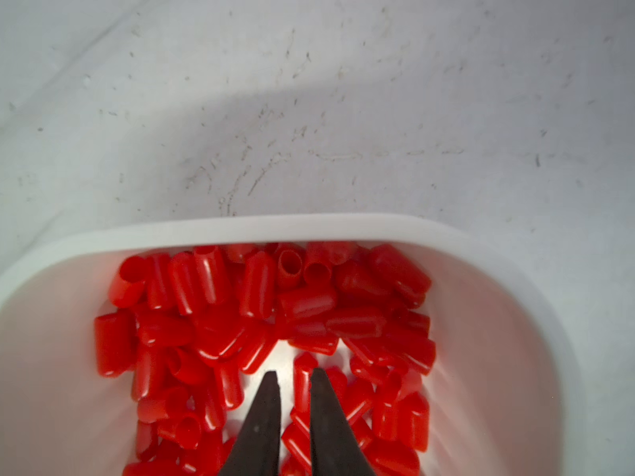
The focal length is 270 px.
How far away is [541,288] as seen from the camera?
0.136m

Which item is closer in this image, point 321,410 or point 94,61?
point 321,410

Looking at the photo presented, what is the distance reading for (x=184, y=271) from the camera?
0.345ft

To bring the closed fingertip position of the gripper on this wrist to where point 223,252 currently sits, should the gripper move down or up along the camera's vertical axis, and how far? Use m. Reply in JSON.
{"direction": "up", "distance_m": 0.043}

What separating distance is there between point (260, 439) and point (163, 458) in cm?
10.0

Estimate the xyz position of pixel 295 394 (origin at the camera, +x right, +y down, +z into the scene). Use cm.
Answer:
(-1.1, 7.0, 12.9)

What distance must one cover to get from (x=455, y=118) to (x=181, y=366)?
0.160 m

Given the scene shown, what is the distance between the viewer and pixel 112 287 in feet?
0.312

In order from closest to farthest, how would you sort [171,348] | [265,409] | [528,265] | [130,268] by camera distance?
1. [265,409]
2. [130,268]
3. [171,348]
4. [528,265]

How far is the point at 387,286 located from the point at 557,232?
0.086m

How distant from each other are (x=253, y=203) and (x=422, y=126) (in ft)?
0.277

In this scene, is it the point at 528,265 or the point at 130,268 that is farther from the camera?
the point at 528,265

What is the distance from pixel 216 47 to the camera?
0.118m

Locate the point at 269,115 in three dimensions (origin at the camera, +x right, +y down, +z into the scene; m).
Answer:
(-0.023, -0.054, 0.123)

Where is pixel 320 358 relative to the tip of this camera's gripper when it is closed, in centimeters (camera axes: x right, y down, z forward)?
(1.0, 0.5, 3.5)

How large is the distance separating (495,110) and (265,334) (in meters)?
0.139

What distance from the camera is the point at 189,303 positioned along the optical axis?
0.350ft

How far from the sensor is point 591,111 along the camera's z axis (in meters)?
0.128

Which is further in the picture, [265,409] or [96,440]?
[96,440]

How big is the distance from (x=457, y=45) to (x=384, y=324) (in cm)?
11.7

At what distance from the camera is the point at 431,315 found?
0.396ft

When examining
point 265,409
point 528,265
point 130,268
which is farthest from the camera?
point 528,265

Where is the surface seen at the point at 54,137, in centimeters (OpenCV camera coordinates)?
(-13.2, -4.7, 12.0)

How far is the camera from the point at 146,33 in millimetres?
116

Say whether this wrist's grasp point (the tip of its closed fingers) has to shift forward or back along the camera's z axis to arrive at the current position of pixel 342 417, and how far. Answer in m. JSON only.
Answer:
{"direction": "back", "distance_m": 0.023}

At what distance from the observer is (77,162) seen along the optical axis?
122mm

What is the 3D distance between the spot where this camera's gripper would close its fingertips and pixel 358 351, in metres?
0.037
